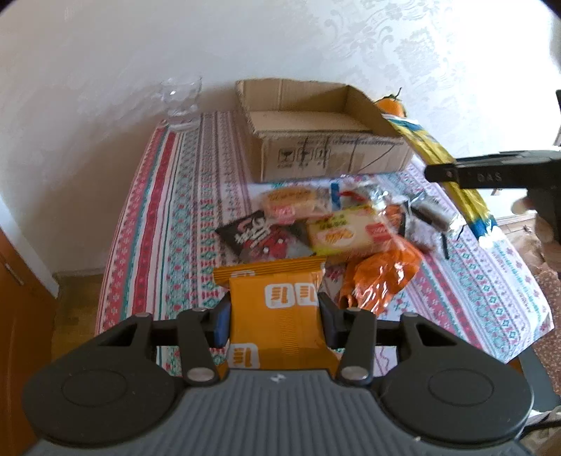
**Question:** Tell me the distance from the viewpoint to the spot at (230, 68).
**Answer:** 43.8 cm

**Question:** Where in the image can you see a yellow packet?
**Answer:** (429, 147)

